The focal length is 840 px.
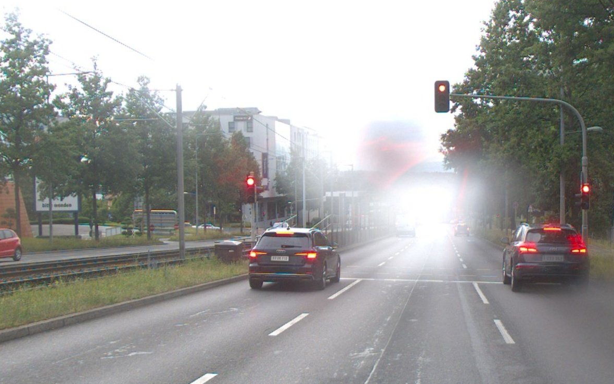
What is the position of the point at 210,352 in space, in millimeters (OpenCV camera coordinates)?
(-1150, 1829, 10081)

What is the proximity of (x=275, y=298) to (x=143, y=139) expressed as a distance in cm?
5959

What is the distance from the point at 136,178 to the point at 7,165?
22.9 metres

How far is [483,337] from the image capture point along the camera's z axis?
1144 centimetres

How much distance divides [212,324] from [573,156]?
22.9 metres

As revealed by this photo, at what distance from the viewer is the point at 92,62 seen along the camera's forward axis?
6526cm

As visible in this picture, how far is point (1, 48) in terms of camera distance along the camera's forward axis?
55.2 m

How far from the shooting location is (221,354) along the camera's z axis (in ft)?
32.5

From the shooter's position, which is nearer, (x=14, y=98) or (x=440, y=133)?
(x=14, y=98)

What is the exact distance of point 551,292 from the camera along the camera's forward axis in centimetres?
1977

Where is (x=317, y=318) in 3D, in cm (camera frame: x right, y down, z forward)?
(17, 197, 1367)

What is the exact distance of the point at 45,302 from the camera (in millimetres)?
14853

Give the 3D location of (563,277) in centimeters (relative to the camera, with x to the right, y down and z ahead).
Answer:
(613, 194, 1967)

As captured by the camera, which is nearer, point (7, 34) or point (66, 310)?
point (66, 310)

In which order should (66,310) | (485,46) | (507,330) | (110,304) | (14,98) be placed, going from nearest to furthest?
(507,330)
(66,310)
(110,304)
(485,46)
(14,98)

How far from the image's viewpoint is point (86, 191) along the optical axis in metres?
62.7

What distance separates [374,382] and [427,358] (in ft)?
5.28

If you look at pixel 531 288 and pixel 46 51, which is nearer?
pixel 531 288

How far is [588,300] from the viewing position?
17.8 metres

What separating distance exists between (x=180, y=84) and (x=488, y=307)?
24722 millimetres

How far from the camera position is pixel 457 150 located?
218 ft

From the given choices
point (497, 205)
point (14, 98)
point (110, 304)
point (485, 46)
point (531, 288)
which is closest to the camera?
point (110, 304)

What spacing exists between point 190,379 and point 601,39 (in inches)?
614
